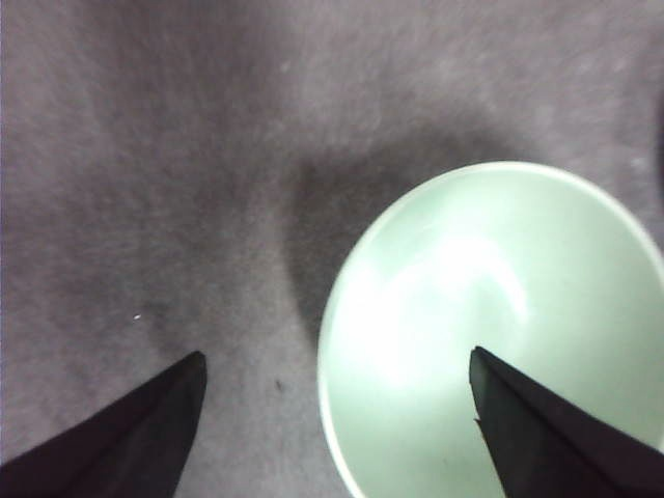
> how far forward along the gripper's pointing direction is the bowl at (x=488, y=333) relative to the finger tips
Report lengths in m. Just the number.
0.077
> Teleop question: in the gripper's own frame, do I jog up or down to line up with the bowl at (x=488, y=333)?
down
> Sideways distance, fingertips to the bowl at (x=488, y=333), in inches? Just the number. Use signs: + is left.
-2.5
